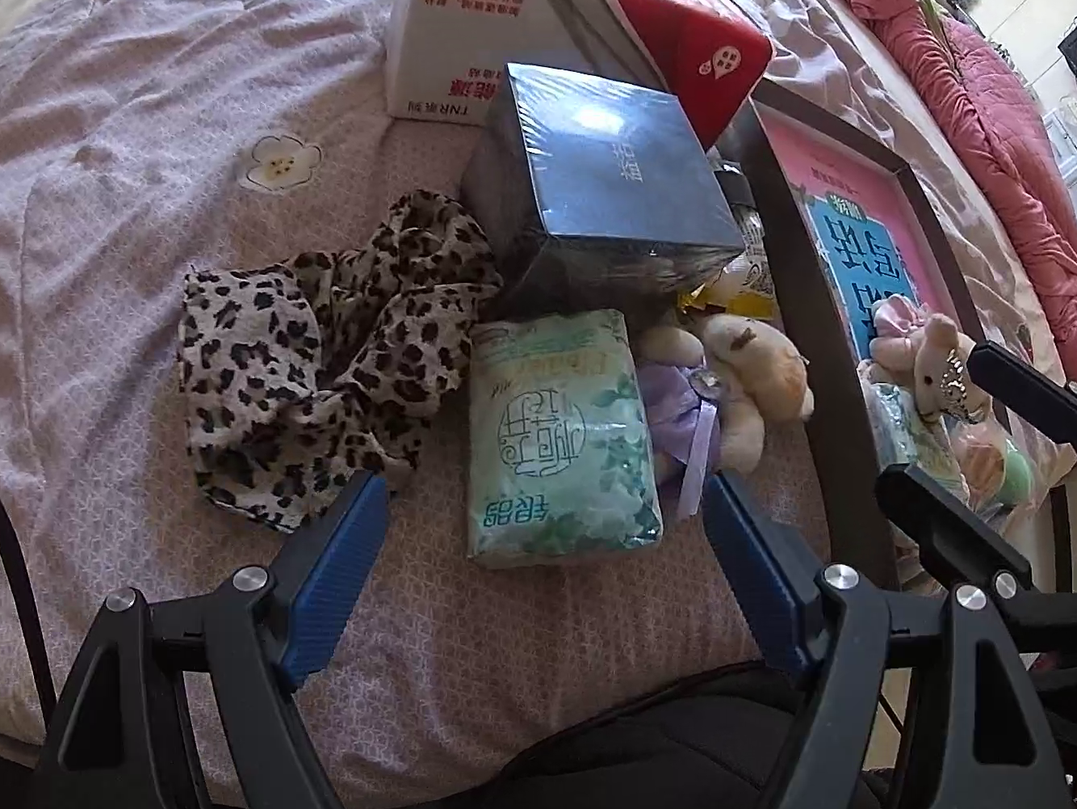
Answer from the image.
Given the leopard-print cloth located at [321, 345] and the red-and-white tissue box located at [555, 14], the farther one from the lens is the red-and-white tissue box.
Comparing how far the green tissue pack located at [563, 438] and the purple sachet located at [676, 418] are from the camera, the nearer is the green tissue pack.
From the green tissue pack located at [563, 438] to the cream teddy bear located at [757, 377] it is 8 centimeters.
From the camera's viewpoint, the closer of the navy box located at [612, 183] and the cream teddy bear located at [757, 377] is the navy box.
